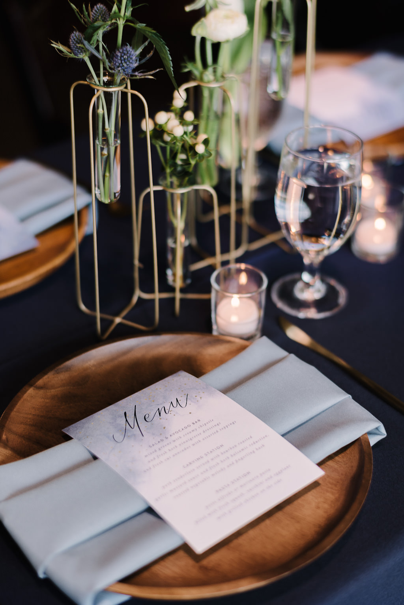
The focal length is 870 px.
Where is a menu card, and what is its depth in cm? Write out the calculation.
Location: (197, 457)
Opposite edges: (88, 417), (293, 493)
Apparent size = √((293 - 88)² + (493 - 417)²) = 219 px
Physical size ≈ 14.7 cm
Distance from the camera = focal length × physical size / apparent size = 870 × 14.7 / 219 = 58.4 cm
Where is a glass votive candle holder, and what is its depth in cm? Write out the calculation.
Location: (238, 301)
Opposite edges: (238, 263), (238, 337)
Apparent size = 337 - 263 = 74 px
Physical size ≈ 6.1 cm
Distance from the camera = focal length × physical size / apparent size = 870 × 6.1 / 74 = 71.7 cm
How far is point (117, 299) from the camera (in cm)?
78.5
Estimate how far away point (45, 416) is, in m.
0.64
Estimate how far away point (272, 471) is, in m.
0.58
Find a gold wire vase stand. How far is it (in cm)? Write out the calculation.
Location: (134, 219)
Opposite edges: (108, 87), (141, 330)
Apparent size = √((141 - 108)² + (330 - 87)²) = 245 px
Physical size ≈ 21.2 cm
Distance from the camera = focal length × physical size / apparent size = 870 × 21.2 / 245 = 75.3 cm
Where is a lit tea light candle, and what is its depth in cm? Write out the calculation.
Location: (237, 316)
Opposite edges: (216, 312), (259, 320)
Apparent size = √((259 - 216)² + (320 - 312)²) = 44 px
Physical size ≈ 3.5 cm
Distance from the camera = focal length × physical size / apparent size = 870 × 3.5 / 44 = 69.2 cm
